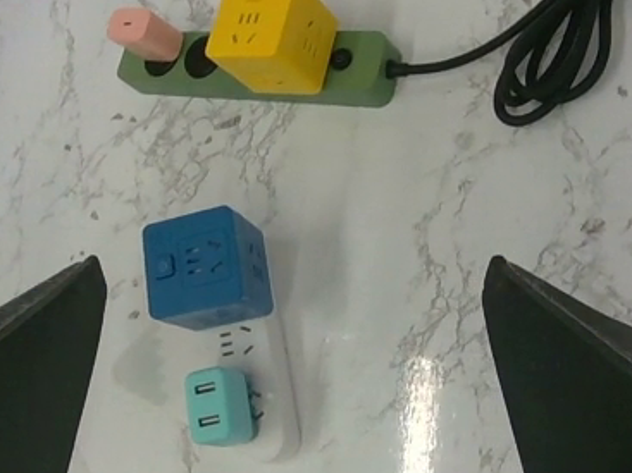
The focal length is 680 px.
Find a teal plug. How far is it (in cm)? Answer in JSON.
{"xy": [217, 393], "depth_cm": 38.0}
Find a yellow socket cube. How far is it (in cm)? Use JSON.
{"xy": [274, 28], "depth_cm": 42.2}
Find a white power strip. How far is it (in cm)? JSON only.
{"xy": [252, 346], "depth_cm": 43.2}
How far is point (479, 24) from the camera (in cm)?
45.7
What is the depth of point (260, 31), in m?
0.43
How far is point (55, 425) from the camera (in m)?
0.12
